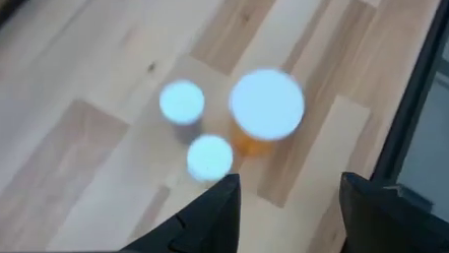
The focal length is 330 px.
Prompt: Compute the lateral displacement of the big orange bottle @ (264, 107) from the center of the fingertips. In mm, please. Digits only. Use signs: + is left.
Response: 8

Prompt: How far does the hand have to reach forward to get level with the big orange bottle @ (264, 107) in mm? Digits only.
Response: 96

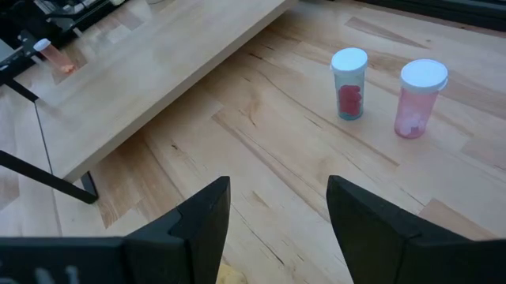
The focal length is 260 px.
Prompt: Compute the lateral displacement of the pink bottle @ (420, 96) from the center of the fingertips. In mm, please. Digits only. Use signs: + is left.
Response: -100

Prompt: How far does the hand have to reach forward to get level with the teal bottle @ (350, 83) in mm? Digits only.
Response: 110

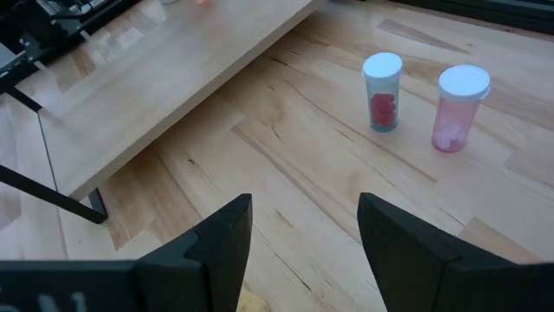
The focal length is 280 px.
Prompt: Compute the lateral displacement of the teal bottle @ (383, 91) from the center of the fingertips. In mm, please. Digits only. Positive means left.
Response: -63

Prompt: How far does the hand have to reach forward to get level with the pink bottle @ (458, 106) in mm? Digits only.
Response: 77

